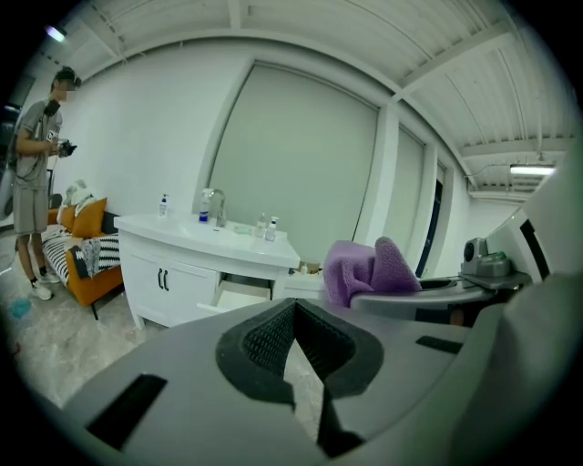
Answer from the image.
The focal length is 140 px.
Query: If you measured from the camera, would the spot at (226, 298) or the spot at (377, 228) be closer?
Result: The spot at (226, 298)
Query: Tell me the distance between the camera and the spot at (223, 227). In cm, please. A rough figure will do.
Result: 92 cm
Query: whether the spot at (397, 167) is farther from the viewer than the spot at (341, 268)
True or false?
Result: True
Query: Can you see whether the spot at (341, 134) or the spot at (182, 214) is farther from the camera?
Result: The spot at (341, 134)
